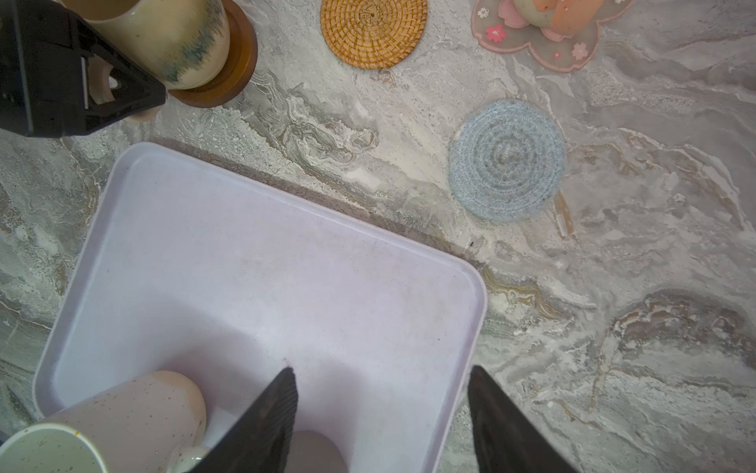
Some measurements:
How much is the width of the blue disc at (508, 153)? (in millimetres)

104 millimetres

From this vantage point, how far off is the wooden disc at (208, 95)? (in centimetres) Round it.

27 centimetres

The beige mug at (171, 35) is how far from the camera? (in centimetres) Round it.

20 centimetres

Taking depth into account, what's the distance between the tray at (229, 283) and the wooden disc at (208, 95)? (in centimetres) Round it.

18 centimetres

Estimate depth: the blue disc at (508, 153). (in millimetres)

247 millimetres

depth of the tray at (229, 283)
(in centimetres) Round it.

26 centimetres

